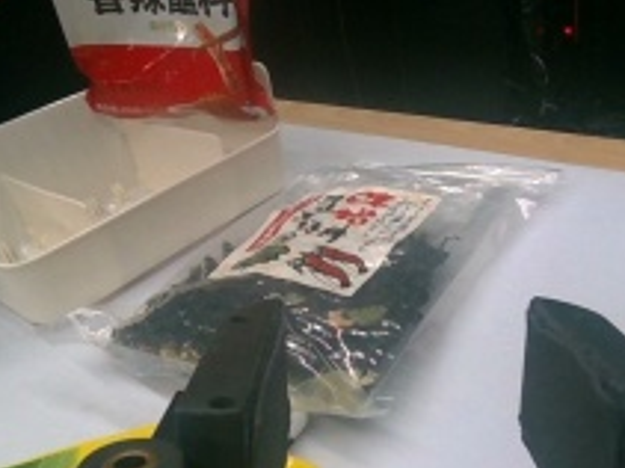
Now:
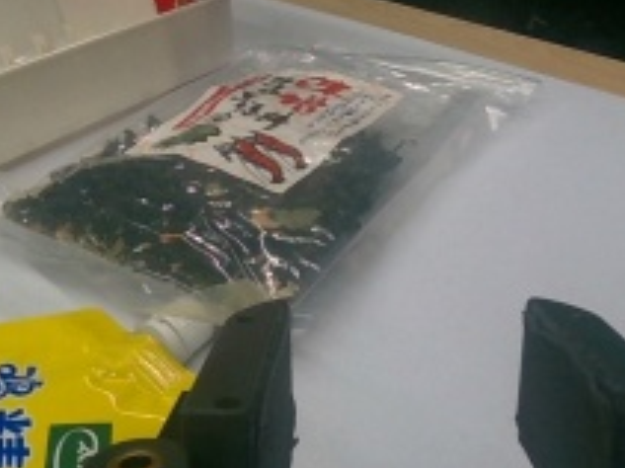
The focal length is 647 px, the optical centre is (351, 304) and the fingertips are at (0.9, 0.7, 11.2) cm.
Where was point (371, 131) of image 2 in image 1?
[419, 233]
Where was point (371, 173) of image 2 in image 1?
[425, 269]
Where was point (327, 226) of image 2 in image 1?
[394, 319]
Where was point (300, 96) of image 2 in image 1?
[352, 210]
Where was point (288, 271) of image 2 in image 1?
[367, 360]
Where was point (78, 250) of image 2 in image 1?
[181, 363]
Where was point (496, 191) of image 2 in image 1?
[537, 271]
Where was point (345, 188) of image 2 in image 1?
[404, 284]
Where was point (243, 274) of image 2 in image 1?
[328, 368]
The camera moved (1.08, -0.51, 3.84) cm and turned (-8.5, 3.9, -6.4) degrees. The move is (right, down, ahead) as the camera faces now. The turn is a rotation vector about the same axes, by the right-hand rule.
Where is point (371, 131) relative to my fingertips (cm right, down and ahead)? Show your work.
In image 1: (419, 233)
Lens distortion: small
Without the rotation = (419, 233) rotated by (8.5, -3.9, 6.4) degrees = (389, 140)
Shift in x = 389 - 371 = 18 px
Pixels from centre = 389 - 351 = 38 px
Depth = (focal length × move right - pixels from centre × move ahead) / shift = (647 × 1.08 - 38 × 3.84) / 18 = (698.76 - 145.92) / 18 = 552.84 / 18 = 30.7 cm
Right of the camera = (x - centre x) × depth / focal length = (371 - 351) × 30.7 / 647 = 0.9 cm
Down from the camera = (y - centre y) × depth / focal length = (131 - 304) × 30.7 / 647 = -8.2 cm
Offset = (right, down, depth) - fingertips = (0.9, -8.2, 30.7) - (0.9, 0.7, 11.2) = (0.0, -8.9, 19.5) cm
If I closed now, would that point be between the fingertips? no
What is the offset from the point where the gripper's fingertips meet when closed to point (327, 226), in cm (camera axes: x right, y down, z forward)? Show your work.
In image 1: (394, 319)
Lens distortion: small
Without the rotation = (394, 319) rotated by (8.5, -3.9, 6.4) degrees = (353, 225)
Shift in x = 353 - 327 = 26 px
Pixels from centre = 353 - 351 = 2 px
Depth = (focal length × move right - pixels from centre × move ahead) / shift = (647 × 1.08 - 2 × 3.84) / 26 = (698.76 - 7.68) / 26 = 691.08 / 26 = 26.6 cm
Right of the camera = (x - centre x) × depth / focal length = (327 - 351) × 26.6 / 647 = -1.0 cm
Down from the camera = (y - centre y) × depth / focal length = (226 - 304) × 26.6 / 647 = -3.2 cm
Offset = (right, down, depth) - fingertips = (-1.0, -3.2, 26.6) - (0.9, 0.7, 11.2) = (-1.9, -3.9, 15.4) cm
If I closed now, would that point be between the fingertips? no
